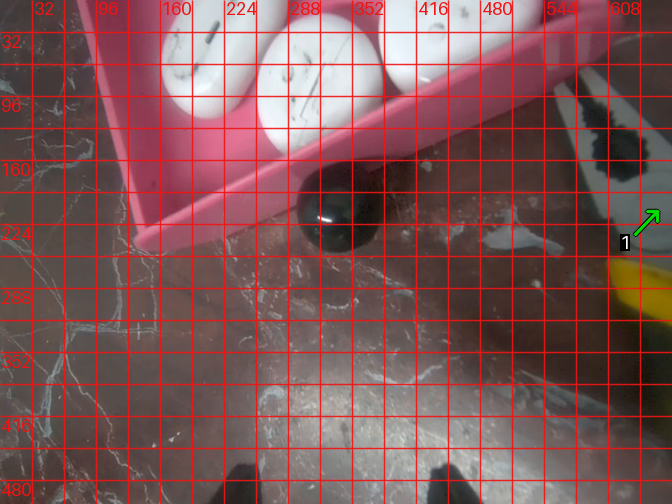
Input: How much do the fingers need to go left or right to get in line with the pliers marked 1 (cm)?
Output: 8.6 centimetres right
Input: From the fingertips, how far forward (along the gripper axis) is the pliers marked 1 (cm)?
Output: around 3.9 centimetres
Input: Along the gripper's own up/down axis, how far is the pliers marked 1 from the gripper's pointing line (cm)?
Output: 5.2 centimetres up
